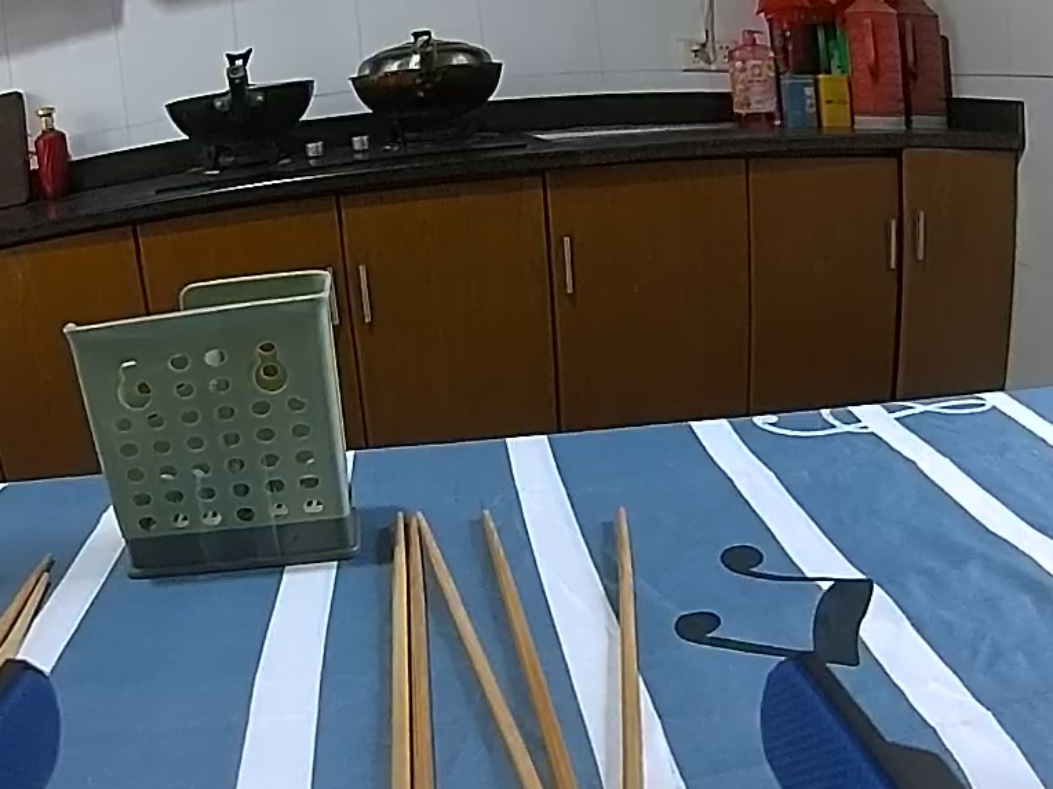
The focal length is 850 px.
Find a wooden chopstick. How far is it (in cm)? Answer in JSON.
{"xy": [513, 606], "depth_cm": 38.0}
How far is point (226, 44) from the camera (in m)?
1.855
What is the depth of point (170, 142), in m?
1.925
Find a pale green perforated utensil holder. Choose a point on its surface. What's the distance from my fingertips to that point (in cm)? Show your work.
Where the fingertips would meet: pixel (420, 666), depth ≈ 12.9 cm
Pale green perforated utensil holder: pixel (214, 401), depth ≈ 40.6 cm
Ahead = object depth - fingertip depth = 40.6 - 12.9 = 27.7 cm
Right of the fingertips ≈ -9.8 cm
Down from the fingertips ≈ -5.2 cm
Distance = √(ahead² + right² + down²) = √(27.7² + (-9.8)² + (-5.2)²) = 29.8 cm
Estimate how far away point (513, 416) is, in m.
1.640
